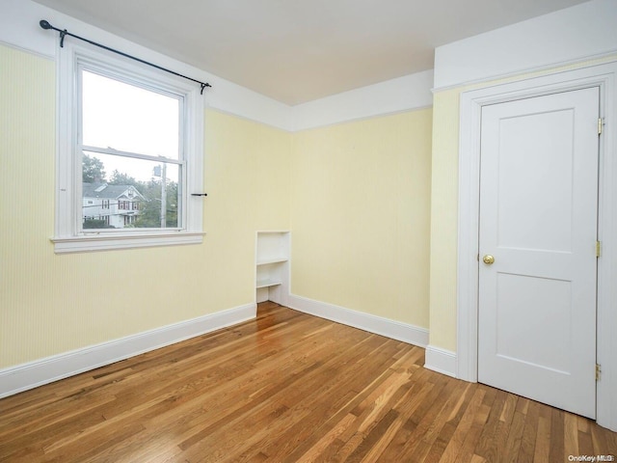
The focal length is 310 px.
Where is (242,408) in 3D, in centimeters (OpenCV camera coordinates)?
(-45, 120, 209)

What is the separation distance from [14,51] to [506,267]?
3.90 metres

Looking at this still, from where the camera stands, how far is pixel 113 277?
2.68 meters

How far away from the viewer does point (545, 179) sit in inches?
86.7

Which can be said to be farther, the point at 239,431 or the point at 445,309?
the point at 445,309

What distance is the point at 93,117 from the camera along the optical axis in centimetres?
258

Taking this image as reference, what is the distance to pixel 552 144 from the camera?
7.14 ft

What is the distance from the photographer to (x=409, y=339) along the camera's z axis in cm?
320

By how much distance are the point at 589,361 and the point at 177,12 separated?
380 centimetres

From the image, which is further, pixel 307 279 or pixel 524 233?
pixel 307 279

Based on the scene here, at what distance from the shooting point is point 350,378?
2.49 meters

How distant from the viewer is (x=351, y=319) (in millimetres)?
3678

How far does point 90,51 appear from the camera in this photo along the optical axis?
247cm

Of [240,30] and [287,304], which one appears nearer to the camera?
[240,30]

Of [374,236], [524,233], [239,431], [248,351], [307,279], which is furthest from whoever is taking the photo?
[307,279]

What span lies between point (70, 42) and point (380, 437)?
3.55 metres

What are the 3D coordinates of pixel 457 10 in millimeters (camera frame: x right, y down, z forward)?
(1060, -1575, 2193)

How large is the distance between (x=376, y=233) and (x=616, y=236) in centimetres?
194

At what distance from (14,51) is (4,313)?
184 cm

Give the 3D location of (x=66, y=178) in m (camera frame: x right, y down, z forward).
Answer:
(-1.89, -0.41, 2.40)

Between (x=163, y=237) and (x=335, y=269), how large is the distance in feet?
6.58

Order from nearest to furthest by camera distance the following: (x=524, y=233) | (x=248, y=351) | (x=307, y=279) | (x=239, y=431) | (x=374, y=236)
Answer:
(x=239, y=431), (x=524, y=233), (x=248, y=351), (x=374, y=236), (x=307, y=279)

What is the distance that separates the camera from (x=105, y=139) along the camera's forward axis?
2.64m
